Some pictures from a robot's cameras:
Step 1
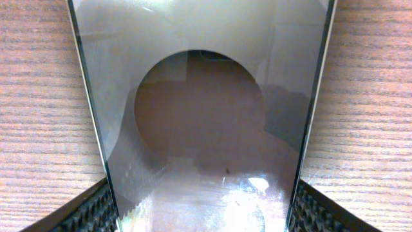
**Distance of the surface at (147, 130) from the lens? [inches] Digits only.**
3.1

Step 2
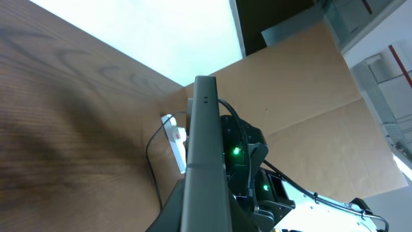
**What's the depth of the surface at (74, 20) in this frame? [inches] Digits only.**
18.4

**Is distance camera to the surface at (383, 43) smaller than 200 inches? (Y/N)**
Y.

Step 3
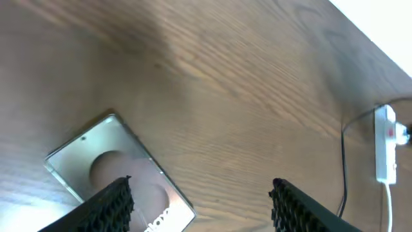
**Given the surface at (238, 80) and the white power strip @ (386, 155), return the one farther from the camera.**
white power strip @ (386, 155)

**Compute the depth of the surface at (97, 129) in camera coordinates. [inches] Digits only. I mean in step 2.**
16.4

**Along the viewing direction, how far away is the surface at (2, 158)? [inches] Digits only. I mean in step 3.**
7.4

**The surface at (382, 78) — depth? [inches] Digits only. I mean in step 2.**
101.6

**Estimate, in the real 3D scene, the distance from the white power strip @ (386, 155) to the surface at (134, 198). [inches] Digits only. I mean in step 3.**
24.5

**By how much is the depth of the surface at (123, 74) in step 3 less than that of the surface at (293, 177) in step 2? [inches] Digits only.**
27.2

